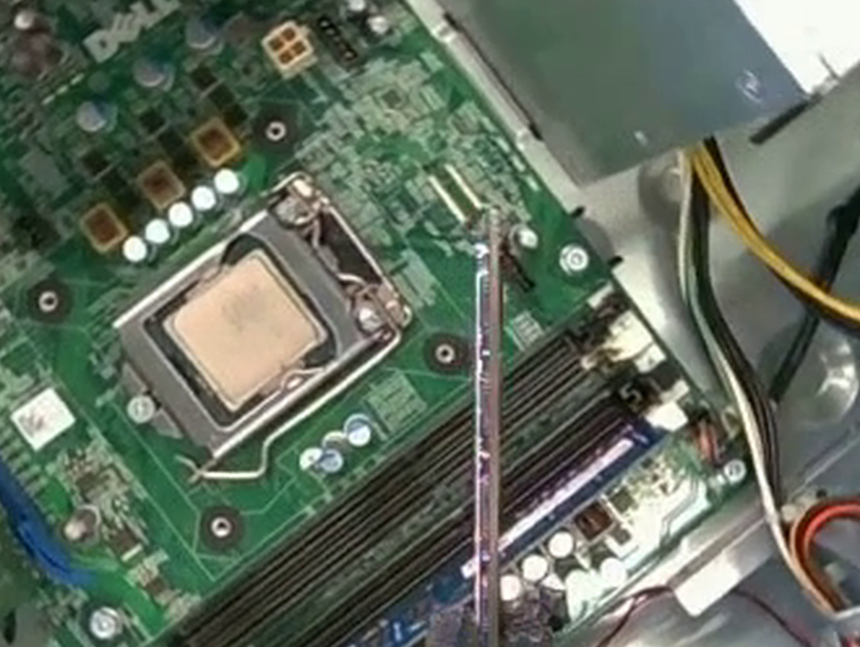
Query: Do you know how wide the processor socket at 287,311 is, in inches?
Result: 2.7
